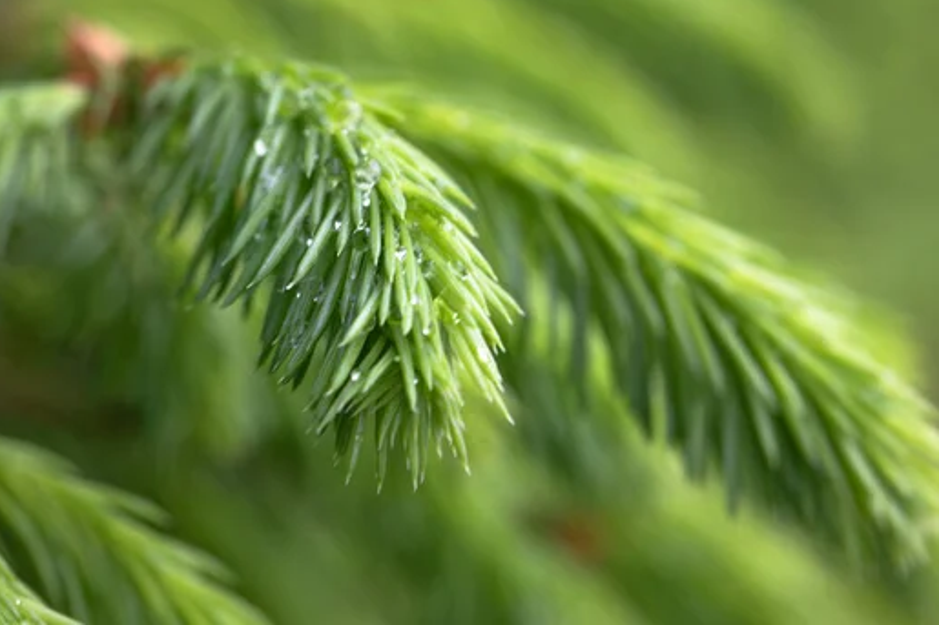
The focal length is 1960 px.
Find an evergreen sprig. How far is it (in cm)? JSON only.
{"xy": [329, 246], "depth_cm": 22.4}
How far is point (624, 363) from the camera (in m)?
0.27
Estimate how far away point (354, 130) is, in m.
0.24
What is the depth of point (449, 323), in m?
0.22
